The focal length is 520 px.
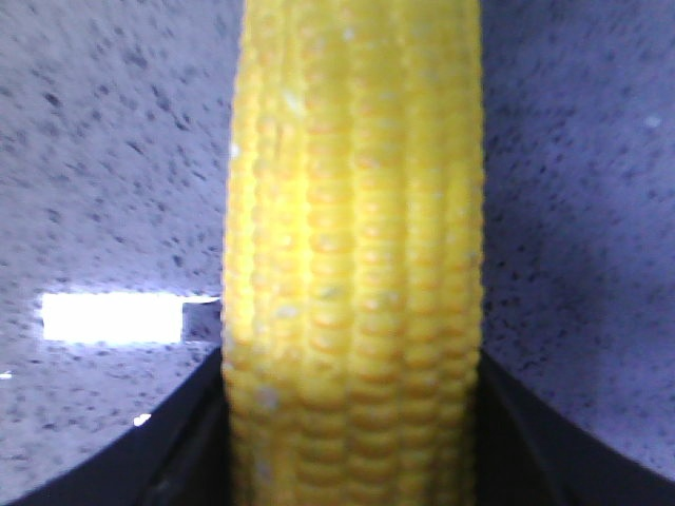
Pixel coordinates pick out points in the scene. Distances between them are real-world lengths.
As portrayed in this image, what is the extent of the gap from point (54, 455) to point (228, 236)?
0.376ft

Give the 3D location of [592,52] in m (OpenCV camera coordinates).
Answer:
(0.071, -0.052, 0.145)

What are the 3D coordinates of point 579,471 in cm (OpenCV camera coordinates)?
(3.1, 2.9, 6.6)

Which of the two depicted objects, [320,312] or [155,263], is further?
[155,263]

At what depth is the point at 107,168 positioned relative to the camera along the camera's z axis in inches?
5.86

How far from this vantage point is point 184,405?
0.269ft

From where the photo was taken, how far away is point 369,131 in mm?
79

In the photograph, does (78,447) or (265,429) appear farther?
(78,447)

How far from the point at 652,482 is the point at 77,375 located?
0.147m

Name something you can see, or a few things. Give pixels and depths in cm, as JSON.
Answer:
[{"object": "corn", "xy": [353, 265], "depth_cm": 8.0}]

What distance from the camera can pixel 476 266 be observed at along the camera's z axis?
0.088 m

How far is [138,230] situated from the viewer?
15.1cm

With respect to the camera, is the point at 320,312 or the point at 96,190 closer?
the point at 320,312

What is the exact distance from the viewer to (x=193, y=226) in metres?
0.150

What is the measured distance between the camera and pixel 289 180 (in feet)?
0.265

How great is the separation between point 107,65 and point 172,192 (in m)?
0.039

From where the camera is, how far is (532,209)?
149 millimetres

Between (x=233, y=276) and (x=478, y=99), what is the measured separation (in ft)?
0.169
